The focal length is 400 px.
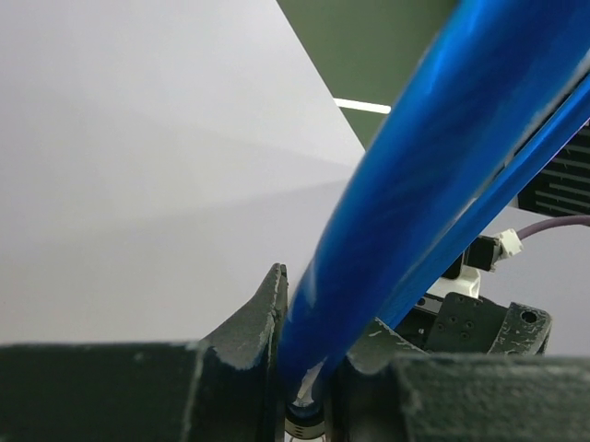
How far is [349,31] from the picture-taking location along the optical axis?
115.32 inches

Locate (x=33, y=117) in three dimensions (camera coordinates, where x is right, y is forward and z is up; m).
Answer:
(-0.386, 0.593, 0.153)

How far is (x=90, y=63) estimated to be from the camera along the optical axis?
2.041 ft

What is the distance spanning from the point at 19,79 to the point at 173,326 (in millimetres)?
560

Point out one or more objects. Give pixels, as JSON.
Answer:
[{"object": "blue cable", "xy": [461, 139]}]

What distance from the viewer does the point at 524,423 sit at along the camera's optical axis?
0.104 feet

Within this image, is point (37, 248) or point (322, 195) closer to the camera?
point (37, 248)

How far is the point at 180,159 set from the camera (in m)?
0.78

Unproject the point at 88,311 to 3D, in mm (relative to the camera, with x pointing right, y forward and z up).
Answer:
(-385, 746, -169)

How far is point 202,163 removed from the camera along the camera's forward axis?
32.14 inches

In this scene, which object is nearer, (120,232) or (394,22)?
(120,232)

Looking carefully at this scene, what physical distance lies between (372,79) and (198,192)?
281.8 centimetres

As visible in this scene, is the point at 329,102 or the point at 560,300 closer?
the point at 560,300

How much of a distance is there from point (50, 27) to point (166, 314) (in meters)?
0.57

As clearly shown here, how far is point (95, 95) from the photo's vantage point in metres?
0.64

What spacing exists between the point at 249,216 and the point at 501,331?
0.77m

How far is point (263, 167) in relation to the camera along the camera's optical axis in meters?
0.93

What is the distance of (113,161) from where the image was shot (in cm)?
69.3
